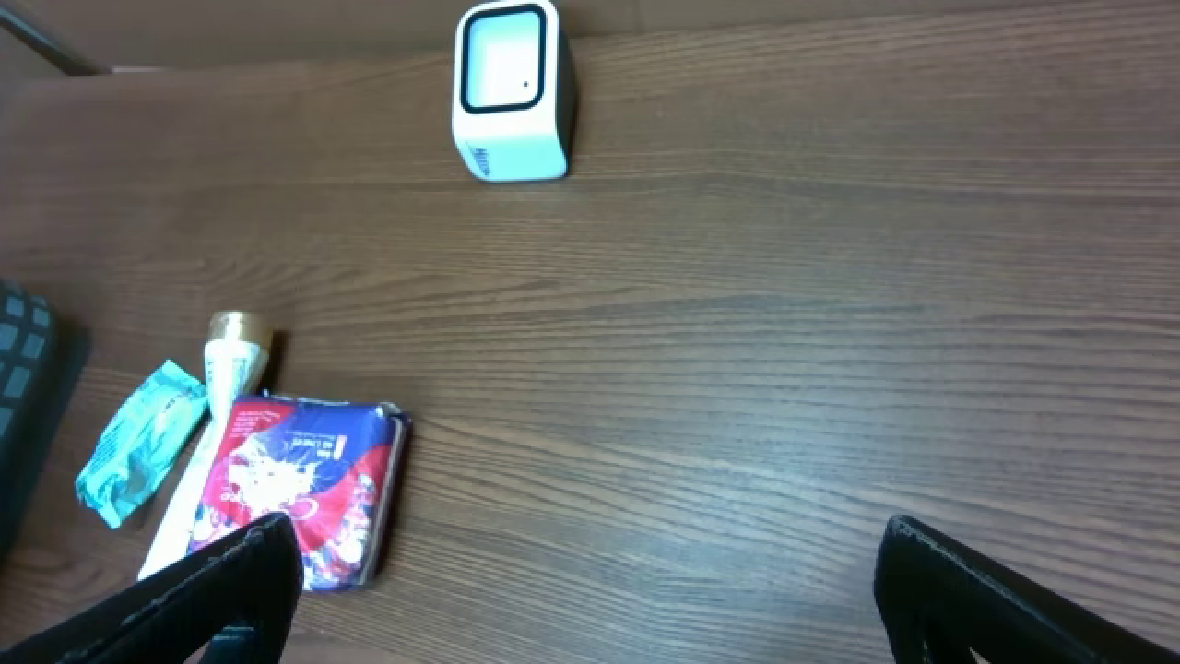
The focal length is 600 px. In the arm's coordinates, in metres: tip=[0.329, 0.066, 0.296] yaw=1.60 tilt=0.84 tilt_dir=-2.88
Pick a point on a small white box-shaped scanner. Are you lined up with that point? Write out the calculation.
Small white box-shaped scanner: pixel (513, 102)
Where the gripper would land, going straight down: (708, 562)
Offset right in the picture: about -0.123 m
Offset up in the picture: about 0.334 m
Picture right, in the arm's axes = (cos(yaw), sin(yaw)) = (cos(1.60), sin(1.60)) = (-0.029, 1.000)
Picture up, in the arm's axes = (-sin(yaw), cos(yaw)) = (-1.000, -0.029)
Move = offset right * picture right + offset up * picture up = -0.123 * (-0.029, 1.000) + 0.334 * (-1.000, -0.029) = (-0.330, -0.133) m
New position = tip + move = (0.329, 0.066) + (-0.330, -0.133) = (-0.001, -0.067) m
Distance to move = sqrt((-0.330)^2 + (-0.133)^2) = 0.356 m
Lined up (within 0.02 m)? 0.356 >= 0.02, so no
